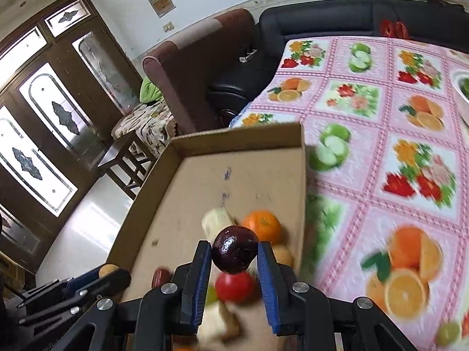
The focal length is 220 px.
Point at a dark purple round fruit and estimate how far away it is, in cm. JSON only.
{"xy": [235, 245], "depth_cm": 11.7}
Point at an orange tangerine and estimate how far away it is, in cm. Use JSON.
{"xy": [405, 289], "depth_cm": 12.4}
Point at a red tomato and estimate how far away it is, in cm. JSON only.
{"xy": [231, 288], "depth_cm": 16.2}
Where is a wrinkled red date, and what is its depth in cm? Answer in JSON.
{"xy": [161, 277], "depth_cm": 20.1}
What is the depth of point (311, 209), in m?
0.214
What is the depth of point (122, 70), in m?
2.483
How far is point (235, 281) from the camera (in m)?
0.163
